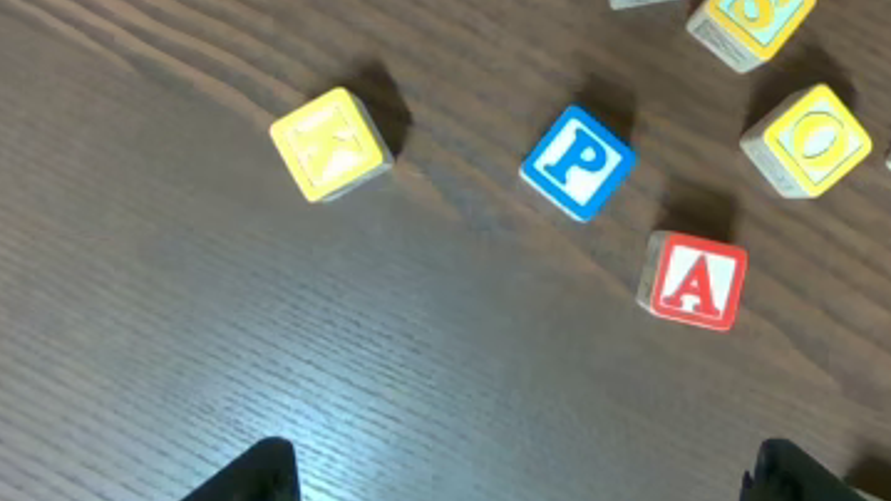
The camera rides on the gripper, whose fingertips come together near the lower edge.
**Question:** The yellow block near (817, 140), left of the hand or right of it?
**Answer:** Going by the photo, right.

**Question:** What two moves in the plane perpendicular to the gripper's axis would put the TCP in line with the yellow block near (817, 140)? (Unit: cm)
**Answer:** It's 10.4 cm right and 3.1 cm down in the gripper's frame.

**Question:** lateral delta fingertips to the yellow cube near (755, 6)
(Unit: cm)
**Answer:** Should be 8.3 cm right.

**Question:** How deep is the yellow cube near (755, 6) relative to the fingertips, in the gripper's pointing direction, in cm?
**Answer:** 21.0 cm or so.

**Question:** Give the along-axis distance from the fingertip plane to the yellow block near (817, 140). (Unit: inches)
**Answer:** Approx. 7.5 in.

